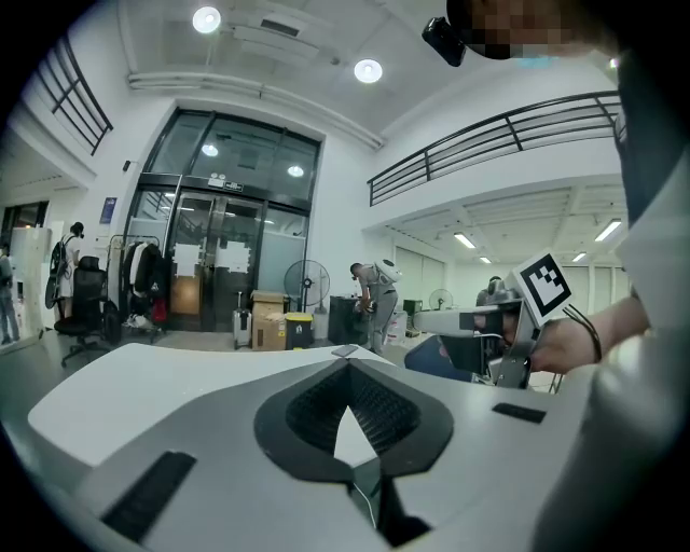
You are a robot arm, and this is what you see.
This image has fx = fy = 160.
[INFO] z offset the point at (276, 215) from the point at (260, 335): 0.9 m
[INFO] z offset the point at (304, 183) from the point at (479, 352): 3.2 m
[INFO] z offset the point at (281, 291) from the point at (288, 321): 0.8 m
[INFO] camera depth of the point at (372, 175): 3.8 m
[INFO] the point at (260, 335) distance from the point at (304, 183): 3.2 m
